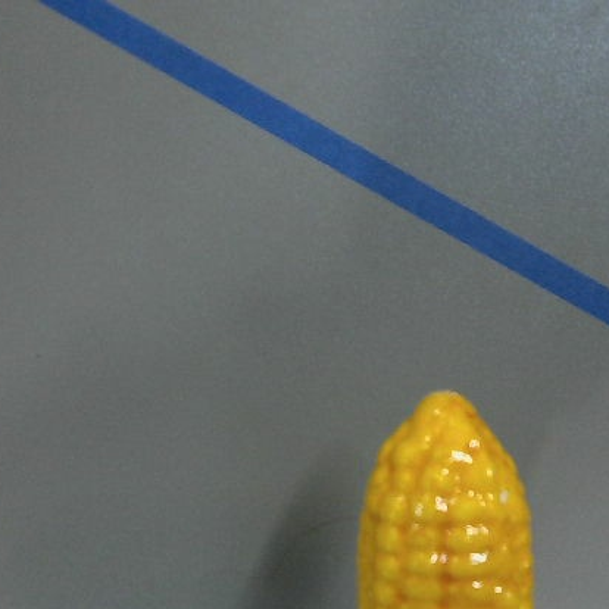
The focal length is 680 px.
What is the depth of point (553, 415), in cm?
22.3
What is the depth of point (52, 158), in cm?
21.0
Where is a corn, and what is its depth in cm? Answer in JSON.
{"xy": [444, 536], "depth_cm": 12.6}
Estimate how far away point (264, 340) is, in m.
0.217
